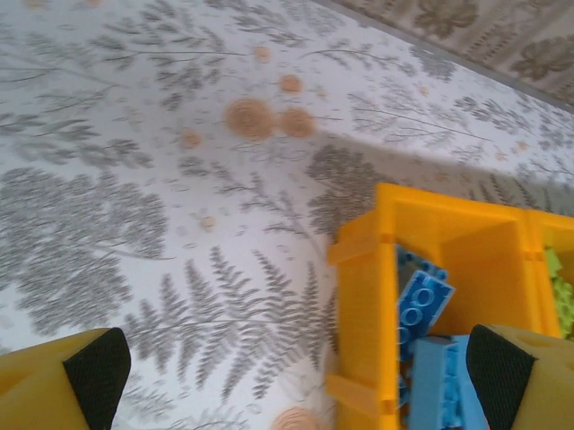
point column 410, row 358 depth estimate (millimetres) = 241
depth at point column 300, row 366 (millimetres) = 245
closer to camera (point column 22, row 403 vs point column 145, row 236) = point column 22, row 403
